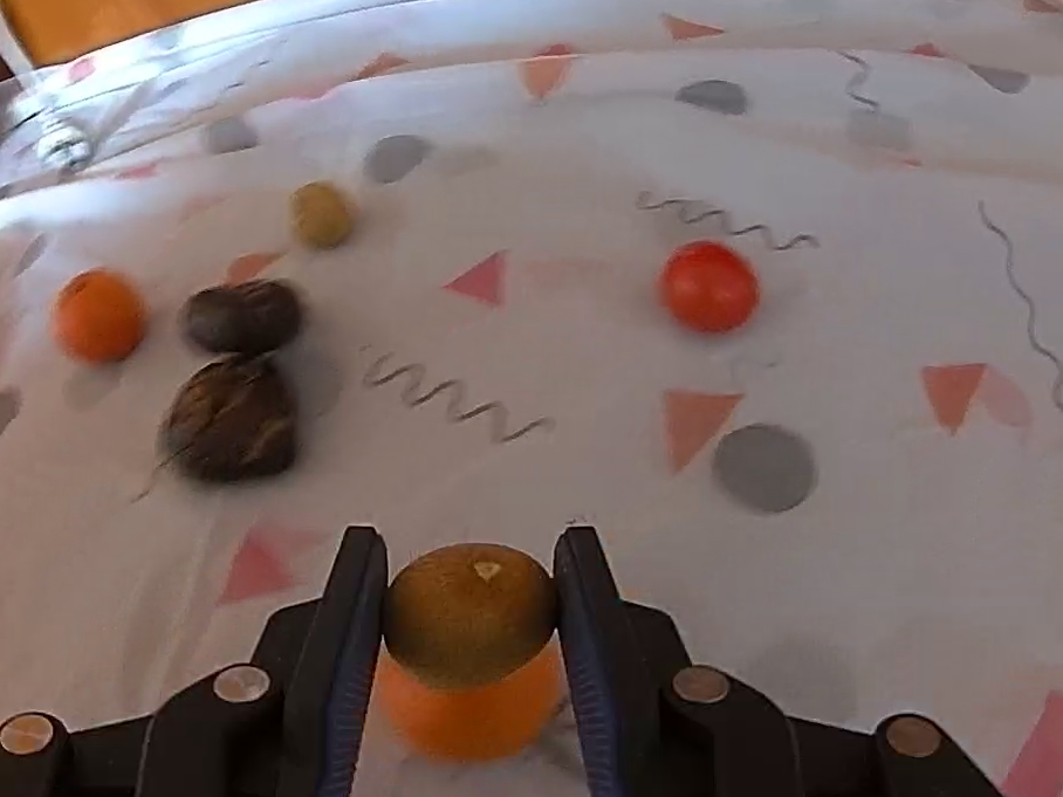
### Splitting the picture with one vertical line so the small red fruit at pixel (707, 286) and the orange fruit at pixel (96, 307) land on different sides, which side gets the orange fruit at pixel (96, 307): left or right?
left

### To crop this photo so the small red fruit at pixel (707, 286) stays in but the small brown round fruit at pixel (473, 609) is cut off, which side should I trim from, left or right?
left

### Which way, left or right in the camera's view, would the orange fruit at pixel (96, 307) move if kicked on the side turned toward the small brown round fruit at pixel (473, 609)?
left

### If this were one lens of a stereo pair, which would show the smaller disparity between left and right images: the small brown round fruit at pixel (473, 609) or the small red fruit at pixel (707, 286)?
the small red fruit

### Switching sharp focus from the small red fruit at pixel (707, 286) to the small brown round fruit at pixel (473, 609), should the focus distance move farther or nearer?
nearer

